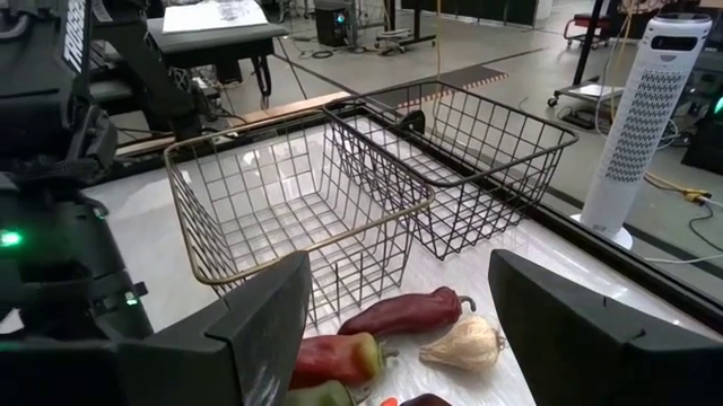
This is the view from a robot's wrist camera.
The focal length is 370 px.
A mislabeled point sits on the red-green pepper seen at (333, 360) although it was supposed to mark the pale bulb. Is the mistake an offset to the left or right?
left
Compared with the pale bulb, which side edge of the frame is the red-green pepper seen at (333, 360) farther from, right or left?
right
